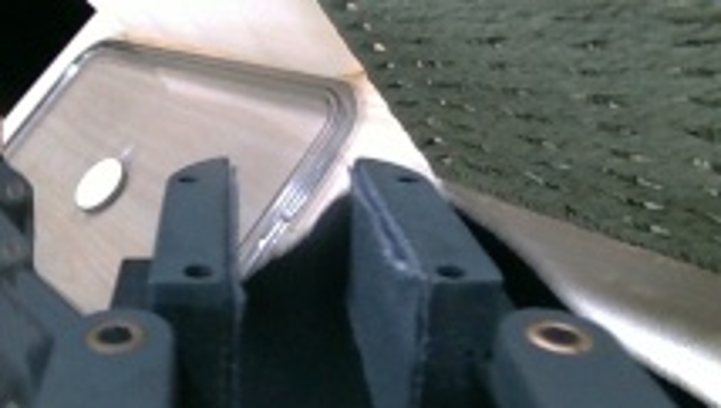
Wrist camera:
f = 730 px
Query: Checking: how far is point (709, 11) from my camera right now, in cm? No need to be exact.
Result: about 15 cm
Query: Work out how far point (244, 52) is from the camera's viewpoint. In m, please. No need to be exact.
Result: about 0.41 m
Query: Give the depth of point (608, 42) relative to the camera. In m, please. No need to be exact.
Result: about 0.18 m
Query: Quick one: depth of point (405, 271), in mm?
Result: about 81 mm
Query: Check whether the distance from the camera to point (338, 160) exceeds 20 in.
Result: no
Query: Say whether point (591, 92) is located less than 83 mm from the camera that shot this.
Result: no
